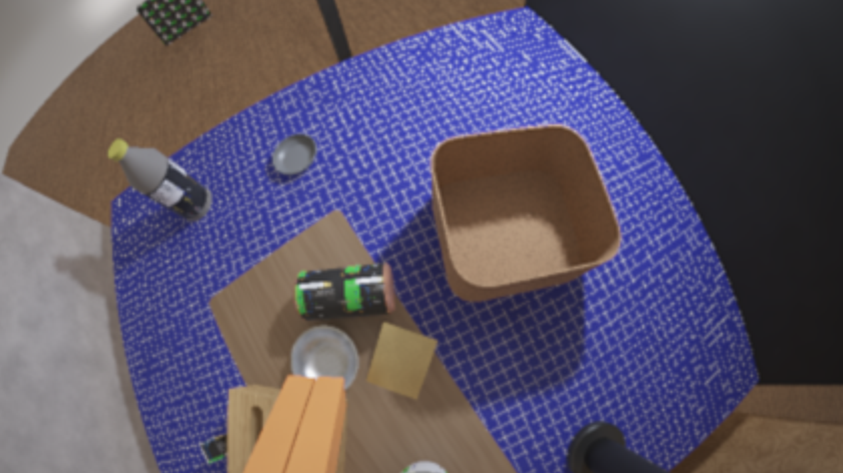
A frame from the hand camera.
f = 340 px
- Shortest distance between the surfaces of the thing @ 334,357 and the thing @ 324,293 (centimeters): 0.8 cm
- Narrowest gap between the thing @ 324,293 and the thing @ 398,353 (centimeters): 0.9 cm
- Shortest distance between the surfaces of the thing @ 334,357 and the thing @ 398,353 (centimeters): 1.9 cm
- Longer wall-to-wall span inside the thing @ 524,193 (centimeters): 20.0 cm
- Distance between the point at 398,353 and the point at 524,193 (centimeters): 29.4 cm
